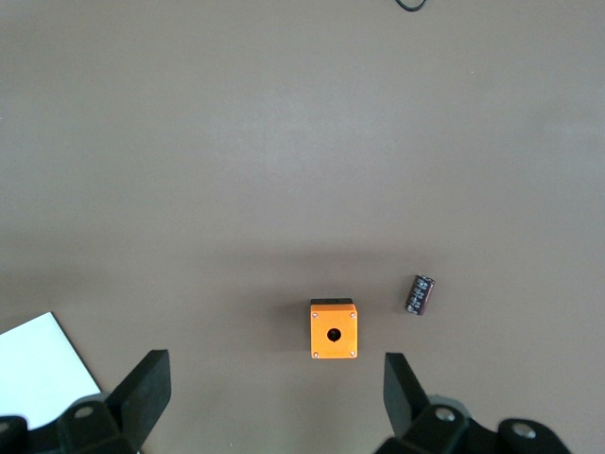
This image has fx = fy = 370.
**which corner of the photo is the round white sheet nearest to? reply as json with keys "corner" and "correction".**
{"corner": "bottom left", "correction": "the white sheet has straight edges and a pointed corner, it isn't round"}

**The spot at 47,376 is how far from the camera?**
56.5 cm.

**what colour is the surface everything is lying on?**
greyish beige

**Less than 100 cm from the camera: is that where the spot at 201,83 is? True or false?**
True.

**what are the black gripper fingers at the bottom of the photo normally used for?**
they're used to grasp and hold objects.

